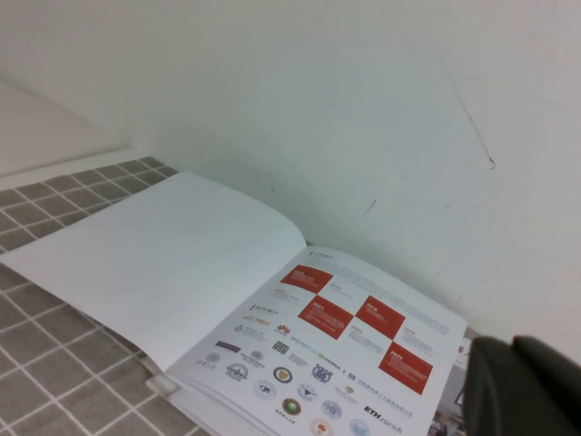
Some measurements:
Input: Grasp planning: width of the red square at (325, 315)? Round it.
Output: 0.05 m
